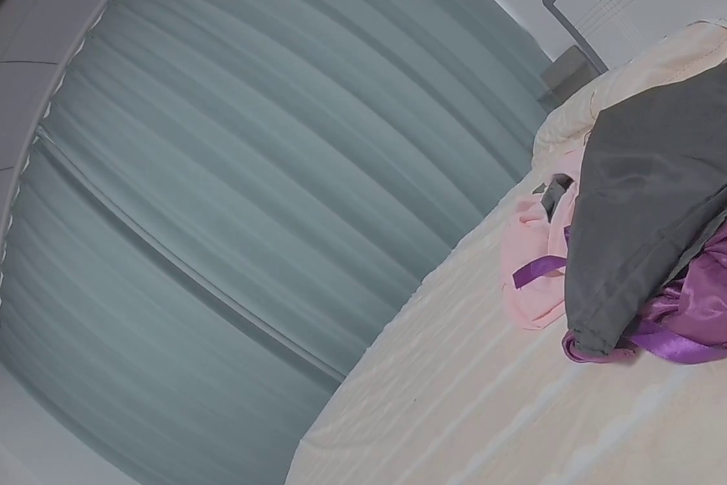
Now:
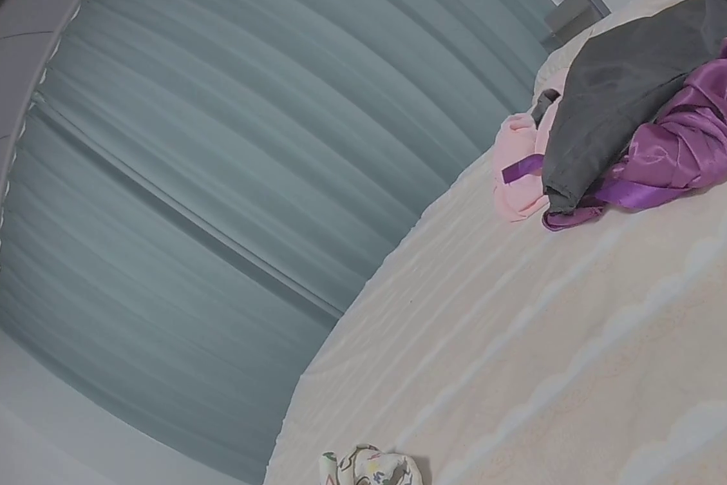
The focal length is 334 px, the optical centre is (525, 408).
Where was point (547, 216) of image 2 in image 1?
[569, 343]
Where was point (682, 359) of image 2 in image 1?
out of view
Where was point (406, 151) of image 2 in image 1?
[406, 213]
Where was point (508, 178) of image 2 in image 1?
[519, 281]
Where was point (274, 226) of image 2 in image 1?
[273, 286]
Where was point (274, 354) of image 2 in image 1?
[273, 414]
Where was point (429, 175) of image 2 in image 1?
[429, 237]
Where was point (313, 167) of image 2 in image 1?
[312, 228]
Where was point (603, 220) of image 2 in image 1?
[639, 366]
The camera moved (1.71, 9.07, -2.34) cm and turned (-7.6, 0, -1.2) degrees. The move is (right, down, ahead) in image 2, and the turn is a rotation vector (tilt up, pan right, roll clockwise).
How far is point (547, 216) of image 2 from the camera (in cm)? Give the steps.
Match in image 1: (569, 343)
Lens distortion: too large to triangulate
Depth by eye ~ 27.9 cm
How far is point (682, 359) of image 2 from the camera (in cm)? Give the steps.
Match in image 1: out of view, so can't triangulate
Depth by eye ~ 13.9 cm
